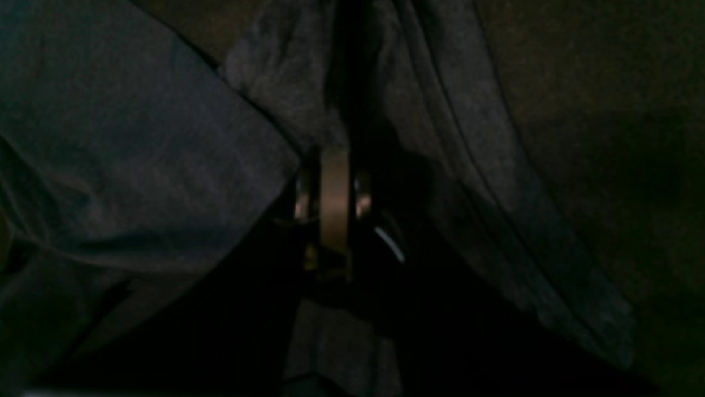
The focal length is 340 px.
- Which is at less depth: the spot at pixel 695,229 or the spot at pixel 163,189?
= spot at pixel 695,229
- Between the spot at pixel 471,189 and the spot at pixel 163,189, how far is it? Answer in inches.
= 5.4
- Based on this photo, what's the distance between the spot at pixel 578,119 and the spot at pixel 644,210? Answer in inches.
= 1.5
